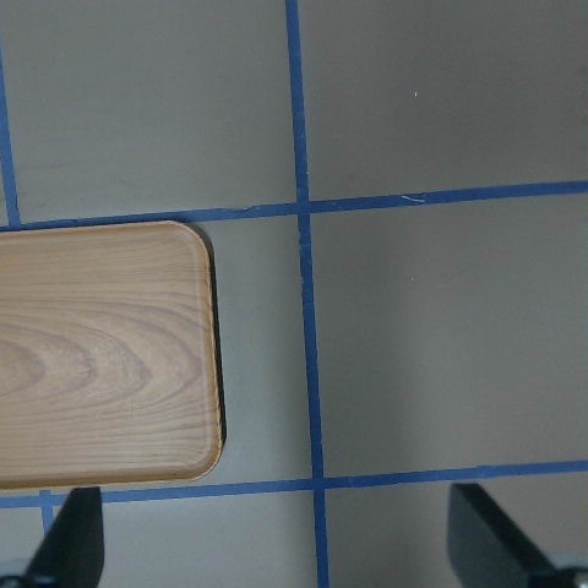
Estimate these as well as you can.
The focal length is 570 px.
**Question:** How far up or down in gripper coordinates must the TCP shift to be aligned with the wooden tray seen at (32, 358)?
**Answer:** down by 3.4 centimeters

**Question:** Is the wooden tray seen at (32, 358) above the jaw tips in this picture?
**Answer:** yes

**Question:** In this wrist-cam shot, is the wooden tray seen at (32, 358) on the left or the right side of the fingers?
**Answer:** left

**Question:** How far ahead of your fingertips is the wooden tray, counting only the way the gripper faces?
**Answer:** approx. 32.9 centimeters

